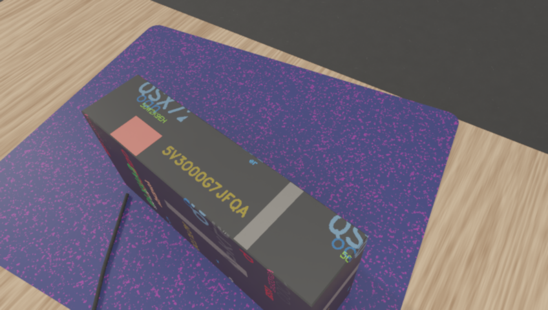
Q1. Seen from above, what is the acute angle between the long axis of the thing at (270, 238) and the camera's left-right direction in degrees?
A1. about 41°

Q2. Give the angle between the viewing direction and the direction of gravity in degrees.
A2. about 37°

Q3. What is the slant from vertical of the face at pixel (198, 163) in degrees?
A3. about 90°

